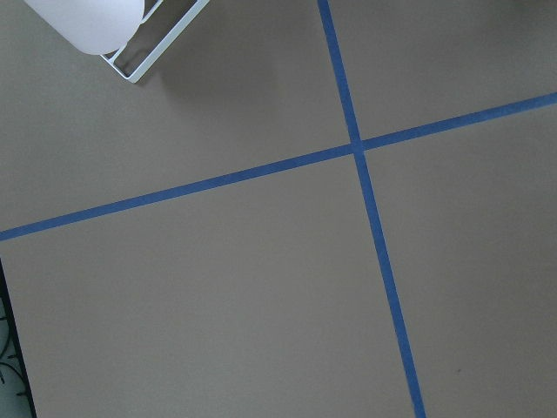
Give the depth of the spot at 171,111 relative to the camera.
~41.3 cm.
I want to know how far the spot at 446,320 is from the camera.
~38.3 cm.
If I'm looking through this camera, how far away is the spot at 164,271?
~41.6 cm.
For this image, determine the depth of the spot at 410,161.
~38.5 cm.
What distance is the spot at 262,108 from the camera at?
~40.2 cm.
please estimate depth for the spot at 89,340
~42.8 cm.
